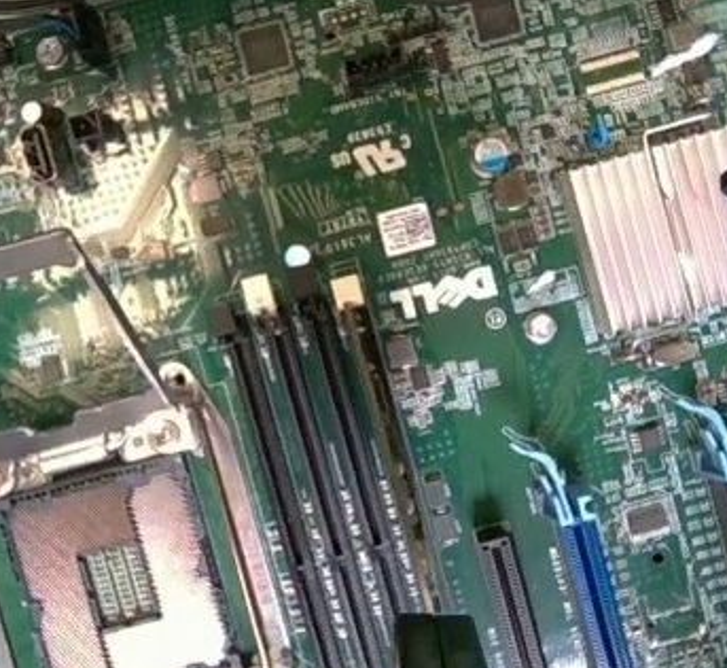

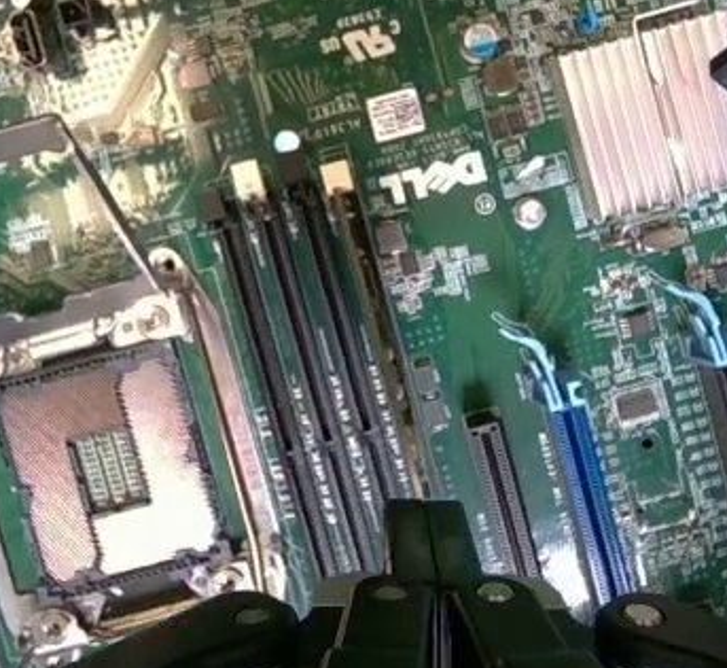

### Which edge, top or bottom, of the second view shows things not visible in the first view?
Bottom.

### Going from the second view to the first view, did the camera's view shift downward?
No.

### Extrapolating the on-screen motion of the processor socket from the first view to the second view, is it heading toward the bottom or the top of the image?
The top.

